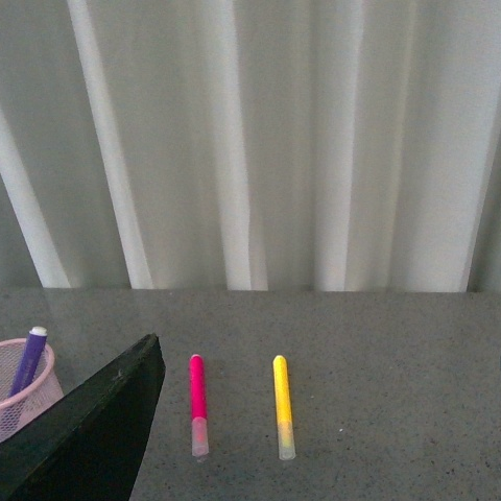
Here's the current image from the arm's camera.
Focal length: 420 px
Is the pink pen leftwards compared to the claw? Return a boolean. true
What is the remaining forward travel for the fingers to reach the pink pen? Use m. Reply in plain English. Roughly 0.243 metres ahead of the tips.
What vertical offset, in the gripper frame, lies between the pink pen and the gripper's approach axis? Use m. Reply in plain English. Go 0.287 metres down.
